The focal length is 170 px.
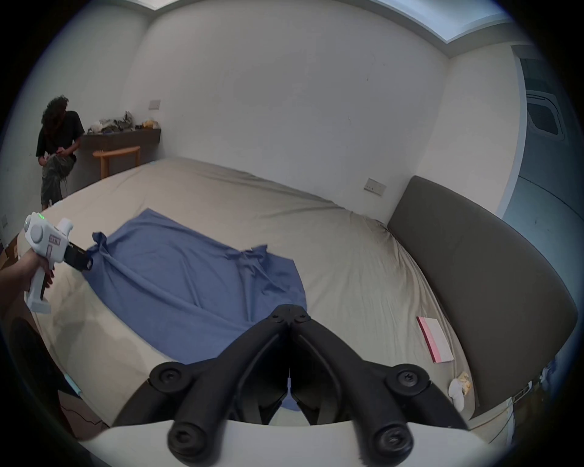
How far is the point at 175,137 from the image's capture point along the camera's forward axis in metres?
1.175

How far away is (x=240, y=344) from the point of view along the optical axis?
2.60 inches

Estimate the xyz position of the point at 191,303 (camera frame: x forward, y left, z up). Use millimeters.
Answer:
(331, 231, -160)

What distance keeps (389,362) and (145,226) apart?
0.876 meters

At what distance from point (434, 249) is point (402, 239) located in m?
0.337

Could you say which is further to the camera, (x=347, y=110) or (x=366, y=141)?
(x=366, y=141)

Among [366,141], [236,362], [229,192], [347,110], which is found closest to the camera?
[236,362]

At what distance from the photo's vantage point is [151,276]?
0.339 metres

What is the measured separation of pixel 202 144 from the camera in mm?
1210

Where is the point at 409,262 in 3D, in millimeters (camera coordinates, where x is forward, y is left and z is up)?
(857, -688, -170)

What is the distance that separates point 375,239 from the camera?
100.1cm

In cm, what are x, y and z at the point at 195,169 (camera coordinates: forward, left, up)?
(107.0, 69.9, 46.9)

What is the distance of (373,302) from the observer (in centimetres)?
52.3

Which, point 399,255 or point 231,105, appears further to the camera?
point 231,105

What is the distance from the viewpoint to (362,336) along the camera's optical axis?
0.396 m

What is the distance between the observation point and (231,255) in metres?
0.502

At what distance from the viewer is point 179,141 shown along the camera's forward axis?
1195mm

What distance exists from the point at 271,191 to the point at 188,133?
3.204 ft

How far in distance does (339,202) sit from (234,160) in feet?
2.983

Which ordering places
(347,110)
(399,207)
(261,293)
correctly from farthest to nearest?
(399,207), (347,110), (261,293)

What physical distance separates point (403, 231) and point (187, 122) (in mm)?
1961

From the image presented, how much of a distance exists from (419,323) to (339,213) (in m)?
0.867

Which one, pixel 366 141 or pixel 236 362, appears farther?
pixel 366 141
